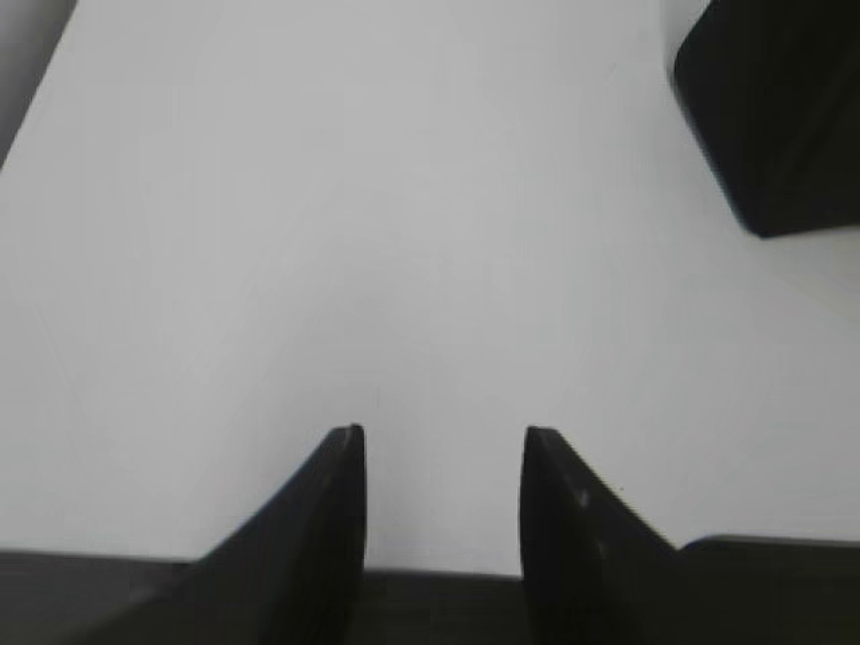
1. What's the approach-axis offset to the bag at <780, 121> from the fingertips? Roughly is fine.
11in
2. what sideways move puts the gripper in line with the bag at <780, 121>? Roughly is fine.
8in to the right
